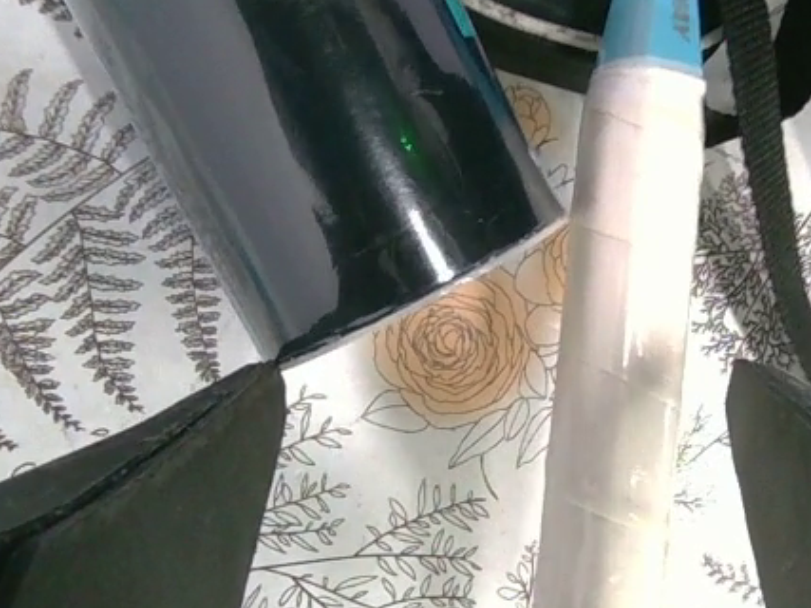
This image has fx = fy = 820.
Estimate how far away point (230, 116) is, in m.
0.133
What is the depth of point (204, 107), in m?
0.134
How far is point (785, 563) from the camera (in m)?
0.125
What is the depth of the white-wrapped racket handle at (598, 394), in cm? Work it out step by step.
True size ~ 2.4 cm
Edges: (554, 391), (679, 402)
Apparent size = sqrt((679 - 554)**2 + (402 - 391)**2) = 125 px
Depth = focal length * true size / apparent size = 820 * 2.4 / 125 = 15.7 cm
